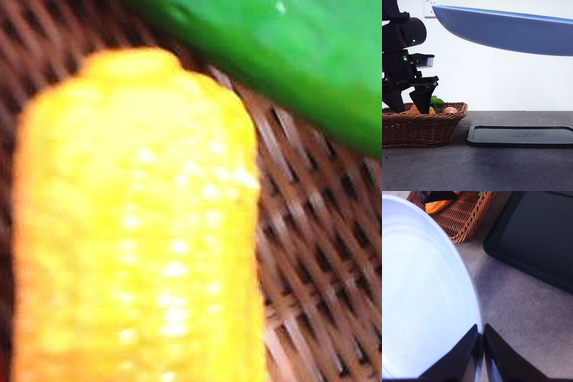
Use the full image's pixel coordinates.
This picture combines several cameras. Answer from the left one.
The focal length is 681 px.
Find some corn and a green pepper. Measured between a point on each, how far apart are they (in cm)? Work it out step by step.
Corn: pixel (139, 339), depth ≈ 11.0 cm
Green pepper: pixel (319, 23), depth ≈ 13.5 cm
Difference in the image plane ≈ 6.8 cm
Depth difference = 13.5 − 11.0 = 2.5 cm
Total distance = √(difference in the image plane² + depth difference²) = √(6.8² + 2.5²) = 7.2 cm
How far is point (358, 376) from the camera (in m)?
0.161
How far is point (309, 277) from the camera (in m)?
0.162
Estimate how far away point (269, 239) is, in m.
0.161
